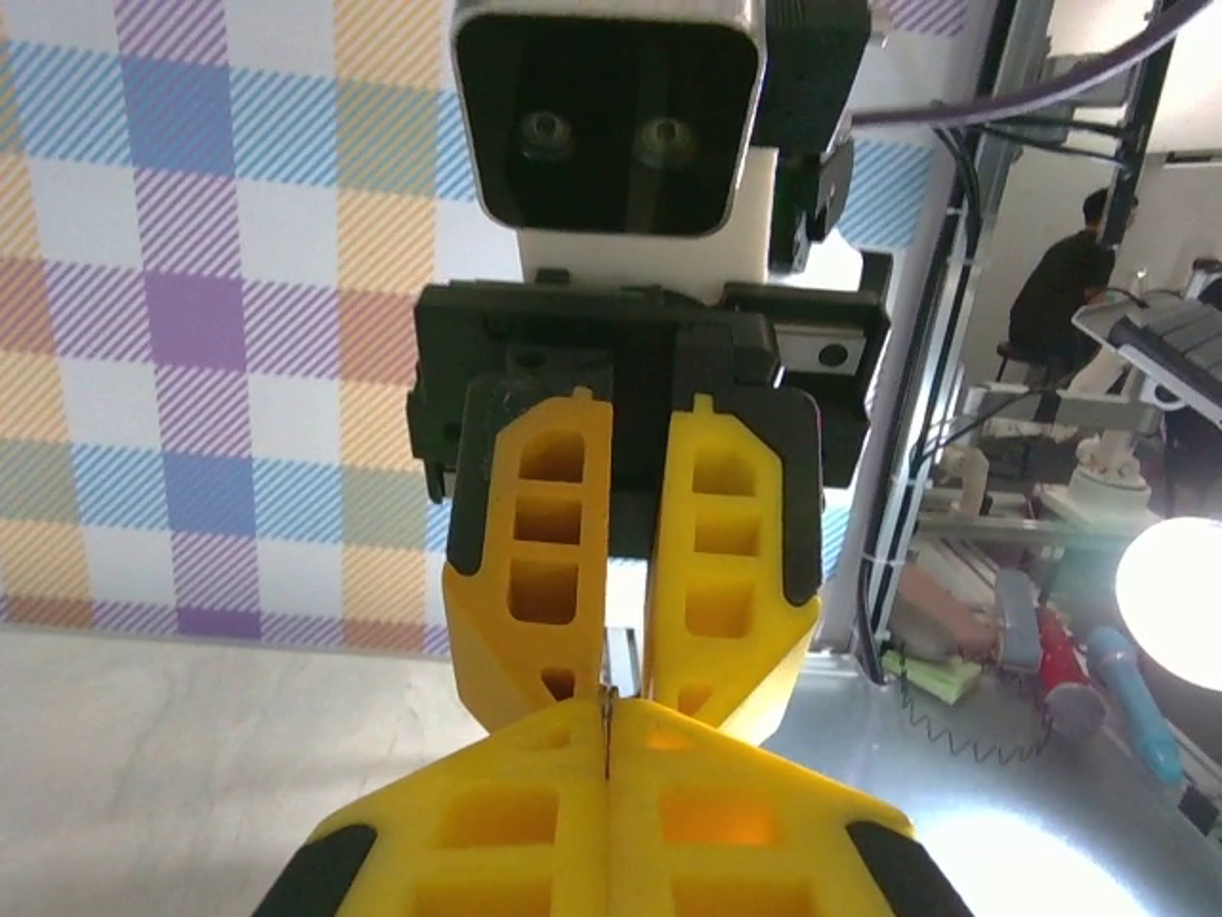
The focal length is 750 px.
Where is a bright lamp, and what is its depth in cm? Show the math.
Pixel: (1169, 574)
Endpoints: (1168, 520), (1168, 669)
Apparent size = 669 - 520 = 149 px
Physical size: about 11.6 cm
Distance from the camera = focal length * physical size / apparent size = 750 * 11.6 / 149 = 58.4 cm
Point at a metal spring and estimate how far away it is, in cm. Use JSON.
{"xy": [940, 734], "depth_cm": 69.5}
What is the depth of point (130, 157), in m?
0.647
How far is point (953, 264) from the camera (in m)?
0.669
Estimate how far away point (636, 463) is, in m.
0.164
